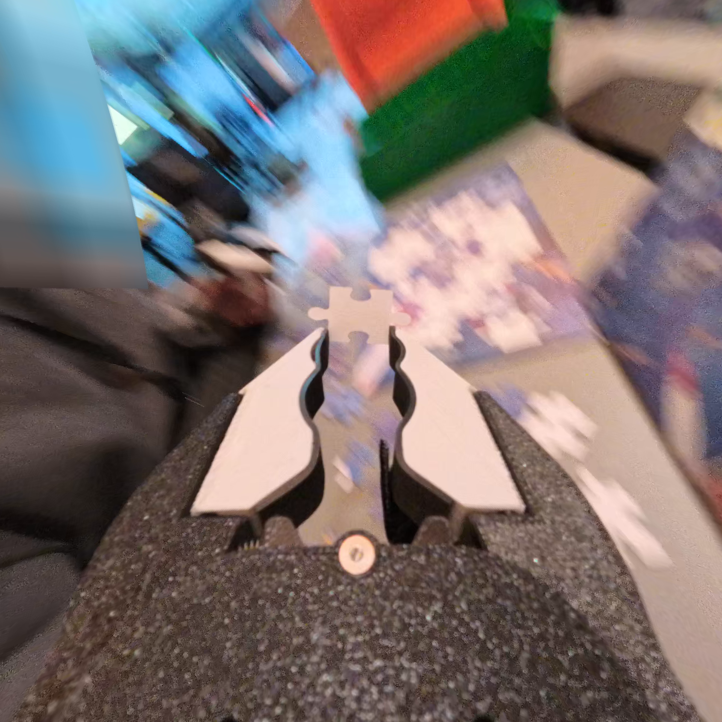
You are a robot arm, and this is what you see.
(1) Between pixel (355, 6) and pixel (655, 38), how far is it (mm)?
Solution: Best guess: 458 mm.
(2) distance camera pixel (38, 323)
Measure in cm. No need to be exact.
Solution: The camera is 33 cm from pixel (38, 323).
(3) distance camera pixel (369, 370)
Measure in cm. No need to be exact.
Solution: 33 cm.
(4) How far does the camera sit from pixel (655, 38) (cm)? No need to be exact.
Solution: I'd say 40 cm.
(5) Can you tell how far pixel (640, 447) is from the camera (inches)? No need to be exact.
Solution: 7 in from the camera.
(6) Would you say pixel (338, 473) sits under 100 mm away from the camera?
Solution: No.
